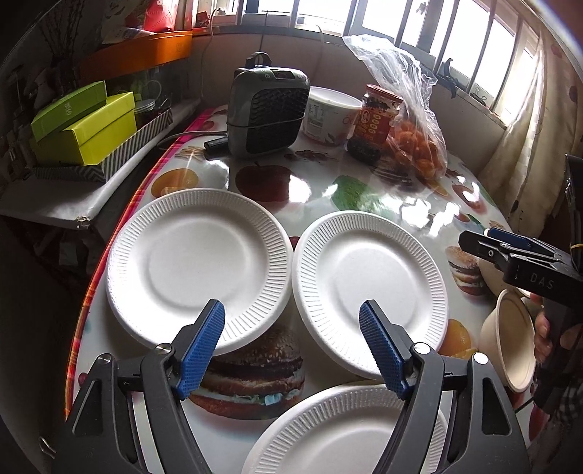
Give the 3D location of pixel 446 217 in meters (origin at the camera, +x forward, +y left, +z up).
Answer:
(0.309, -0.265, 0.046)

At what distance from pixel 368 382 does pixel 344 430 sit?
0.043 metres

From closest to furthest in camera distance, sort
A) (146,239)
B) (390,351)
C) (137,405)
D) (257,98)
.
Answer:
(390,351)
(137,405)
(146,239)
(257,98)

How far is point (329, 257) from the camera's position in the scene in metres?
0.205

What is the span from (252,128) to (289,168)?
81mm

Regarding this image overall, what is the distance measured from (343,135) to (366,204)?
0.541ft

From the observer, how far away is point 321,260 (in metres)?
0.199

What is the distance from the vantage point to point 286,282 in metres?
0.183

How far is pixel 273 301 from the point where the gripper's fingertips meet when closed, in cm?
4.4

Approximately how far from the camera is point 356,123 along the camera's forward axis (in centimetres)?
32.9

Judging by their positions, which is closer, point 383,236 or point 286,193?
point 383,236

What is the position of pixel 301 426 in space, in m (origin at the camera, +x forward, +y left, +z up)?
(0.117, -0.008, -0.126)

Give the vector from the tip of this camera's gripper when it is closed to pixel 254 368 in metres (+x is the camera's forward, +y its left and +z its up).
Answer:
(0.019, 0.027, -0.058)

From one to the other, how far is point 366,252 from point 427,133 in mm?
319

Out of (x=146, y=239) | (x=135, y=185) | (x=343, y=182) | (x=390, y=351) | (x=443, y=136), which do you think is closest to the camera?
(x=390, y=351)

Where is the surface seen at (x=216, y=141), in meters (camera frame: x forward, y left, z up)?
(0.303, 0.112, 0.157)

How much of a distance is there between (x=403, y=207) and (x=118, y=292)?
1.170 ft

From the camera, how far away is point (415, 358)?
0.066 meters

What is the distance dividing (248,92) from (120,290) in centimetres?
24.1

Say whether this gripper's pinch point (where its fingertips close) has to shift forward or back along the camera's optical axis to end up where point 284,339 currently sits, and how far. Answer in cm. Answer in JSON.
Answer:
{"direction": "forward", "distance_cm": 3.6}

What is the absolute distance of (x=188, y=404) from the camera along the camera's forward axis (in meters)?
0.121

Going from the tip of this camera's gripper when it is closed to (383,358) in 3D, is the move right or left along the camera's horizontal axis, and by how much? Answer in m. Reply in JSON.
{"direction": "right", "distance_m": 0.040}

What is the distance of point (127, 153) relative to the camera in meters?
0.281

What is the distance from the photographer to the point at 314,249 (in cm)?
19.8

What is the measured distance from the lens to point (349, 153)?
1.204 feet

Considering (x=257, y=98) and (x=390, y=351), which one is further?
(x=257, y=98)

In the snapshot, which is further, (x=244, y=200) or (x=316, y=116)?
(x=316, y=116)
